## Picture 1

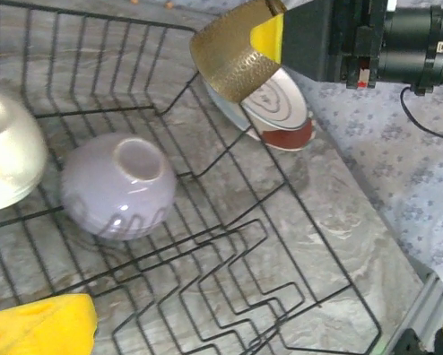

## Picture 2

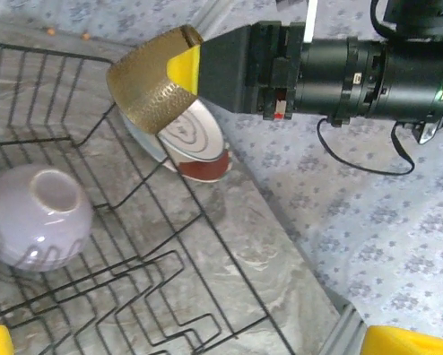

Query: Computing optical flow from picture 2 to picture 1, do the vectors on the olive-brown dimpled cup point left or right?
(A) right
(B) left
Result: A
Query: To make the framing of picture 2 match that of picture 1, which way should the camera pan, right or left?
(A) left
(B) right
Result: A
